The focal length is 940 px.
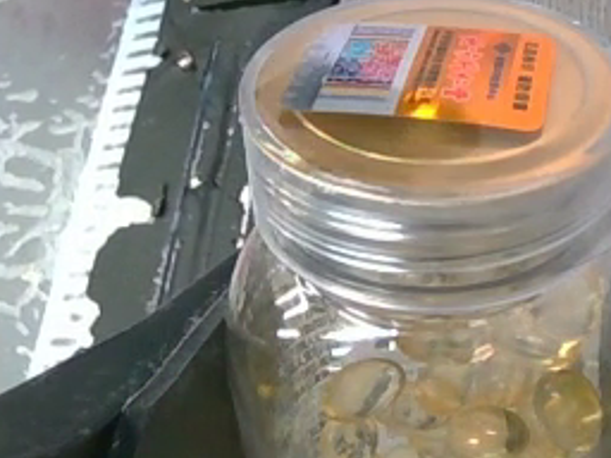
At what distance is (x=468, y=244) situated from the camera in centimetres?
8.2

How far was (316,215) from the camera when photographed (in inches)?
3.34

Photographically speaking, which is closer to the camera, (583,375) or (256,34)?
(583,375)

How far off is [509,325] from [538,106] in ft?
0.072

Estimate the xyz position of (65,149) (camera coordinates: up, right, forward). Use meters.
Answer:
(0.042, -0.120, 0.499)

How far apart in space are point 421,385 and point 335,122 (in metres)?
0.027

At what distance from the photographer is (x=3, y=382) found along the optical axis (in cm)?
45.8

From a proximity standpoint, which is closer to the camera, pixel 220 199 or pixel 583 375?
pixel 583 375

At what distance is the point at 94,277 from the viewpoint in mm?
454

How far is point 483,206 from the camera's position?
0.079 m

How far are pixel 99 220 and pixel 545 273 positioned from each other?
0.398m

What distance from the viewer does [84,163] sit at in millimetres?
488

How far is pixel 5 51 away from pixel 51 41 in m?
0.035

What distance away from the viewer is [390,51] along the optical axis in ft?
0.312

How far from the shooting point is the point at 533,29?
0.095 m

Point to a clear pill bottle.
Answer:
[430,292]

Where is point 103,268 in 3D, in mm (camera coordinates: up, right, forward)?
(-17, -91, 453)

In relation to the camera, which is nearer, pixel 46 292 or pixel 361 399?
pixel 361 399
